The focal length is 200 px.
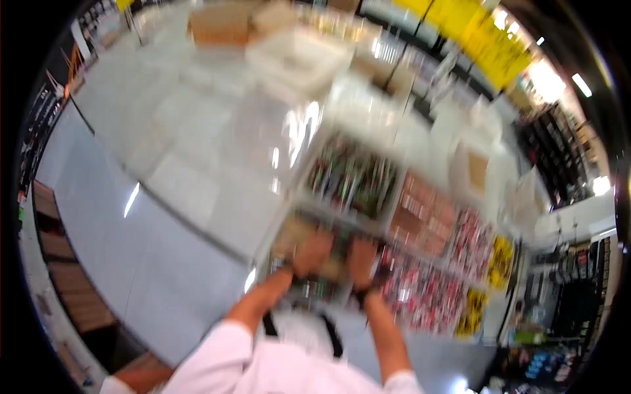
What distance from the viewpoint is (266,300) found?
0.36 metres

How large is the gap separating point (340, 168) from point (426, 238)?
405mm

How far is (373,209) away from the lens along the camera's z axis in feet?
2.10

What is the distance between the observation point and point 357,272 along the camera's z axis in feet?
1.91

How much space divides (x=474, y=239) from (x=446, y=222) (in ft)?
0.56

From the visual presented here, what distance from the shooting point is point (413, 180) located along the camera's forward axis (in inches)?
26.59

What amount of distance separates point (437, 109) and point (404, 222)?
2.167ft

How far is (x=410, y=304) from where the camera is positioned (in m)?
0.65

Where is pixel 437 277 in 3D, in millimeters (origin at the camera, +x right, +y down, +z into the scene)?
(465, 310, 691)

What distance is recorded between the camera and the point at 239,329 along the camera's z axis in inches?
10.31

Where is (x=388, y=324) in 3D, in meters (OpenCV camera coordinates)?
(0.145, 0.276, 0.375)

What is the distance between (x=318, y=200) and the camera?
2.041 feet

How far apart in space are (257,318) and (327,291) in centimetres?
36.3

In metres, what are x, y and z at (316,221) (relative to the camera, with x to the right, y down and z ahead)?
(-0.027, 0.069, 0.703)

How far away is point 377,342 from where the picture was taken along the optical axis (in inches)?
14.41

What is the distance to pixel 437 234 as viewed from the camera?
0.67 metres
